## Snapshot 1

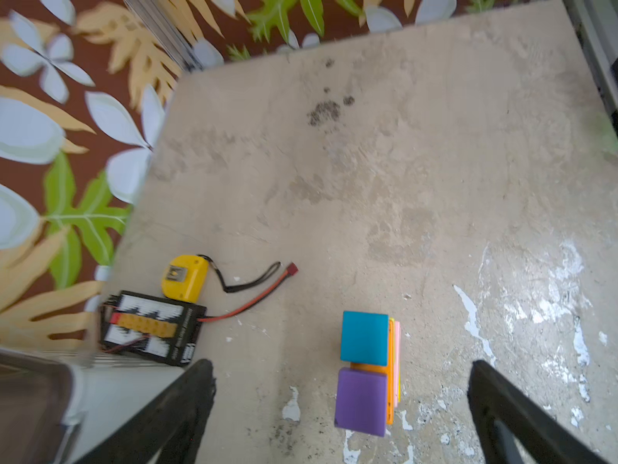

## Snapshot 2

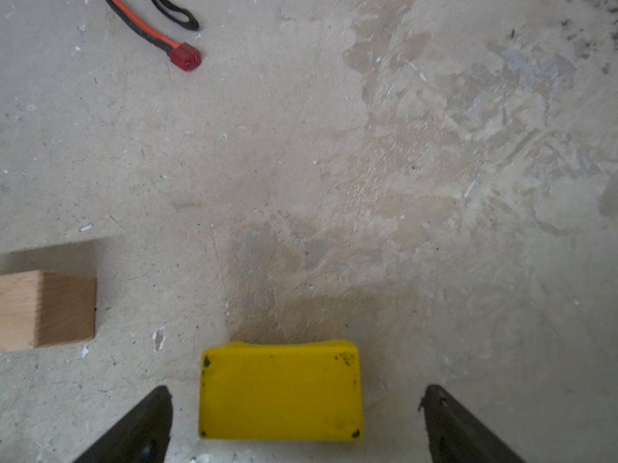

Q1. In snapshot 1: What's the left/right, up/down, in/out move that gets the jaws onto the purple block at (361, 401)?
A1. right by 0.013 m, down by 0.065 m and forward by 0.033 m

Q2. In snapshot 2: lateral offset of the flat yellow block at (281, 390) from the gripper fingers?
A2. left by 0.004 m

